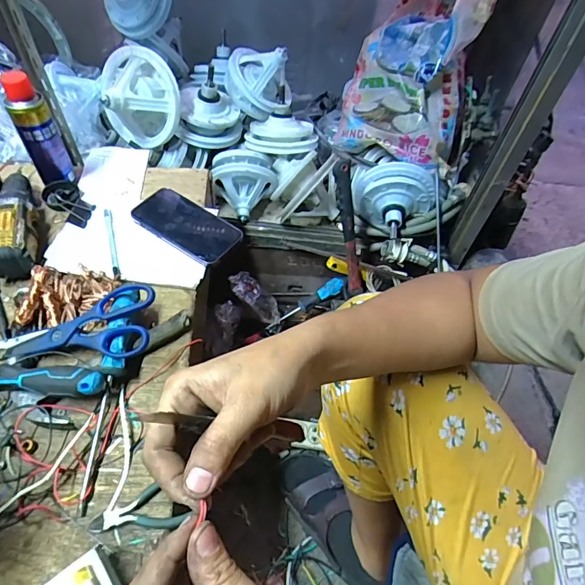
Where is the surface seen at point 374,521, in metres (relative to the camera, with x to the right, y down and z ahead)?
(0.110, 0.306, 0.559)

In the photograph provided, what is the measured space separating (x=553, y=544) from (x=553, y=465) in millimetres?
49

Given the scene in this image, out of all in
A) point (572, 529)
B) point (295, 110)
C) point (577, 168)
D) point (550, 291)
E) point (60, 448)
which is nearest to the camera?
point (572, 529)

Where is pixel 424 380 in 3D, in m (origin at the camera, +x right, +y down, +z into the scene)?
(0.131, 0.088, 0.418)

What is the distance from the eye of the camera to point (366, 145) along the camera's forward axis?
31.85 inches

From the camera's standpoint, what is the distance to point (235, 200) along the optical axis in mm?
831

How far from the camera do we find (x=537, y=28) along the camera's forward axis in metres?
0.853

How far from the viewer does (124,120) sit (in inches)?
30.52

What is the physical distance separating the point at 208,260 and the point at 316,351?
0.341m

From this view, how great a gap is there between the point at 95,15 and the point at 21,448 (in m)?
1.012

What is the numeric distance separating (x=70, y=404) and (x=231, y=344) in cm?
33.5

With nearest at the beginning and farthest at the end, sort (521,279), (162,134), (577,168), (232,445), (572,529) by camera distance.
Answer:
1. (232,445)
2. (572,529)
3. (521,279)
4. (162,134)
5. (577,168)

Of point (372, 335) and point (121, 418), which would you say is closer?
point (372, 335)

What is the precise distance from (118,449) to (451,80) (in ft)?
2.527

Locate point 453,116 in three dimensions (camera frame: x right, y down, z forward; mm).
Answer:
(289, -315, 749)

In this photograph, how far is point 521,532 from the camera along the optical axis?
1.315 feet

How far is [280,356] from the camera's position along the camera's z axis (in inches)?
10.38

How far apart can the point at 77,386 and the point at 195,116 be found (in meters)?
0.551

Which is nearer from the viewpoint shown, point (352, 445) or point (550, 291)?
point (550, 291)

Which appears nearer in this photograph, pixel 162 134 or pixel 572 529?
pixel 572 529

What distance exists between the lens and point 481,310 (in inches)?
14.43

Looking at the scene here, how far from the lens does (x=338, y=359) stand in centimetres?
30.2

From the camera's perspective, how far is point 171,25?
90.6 cm
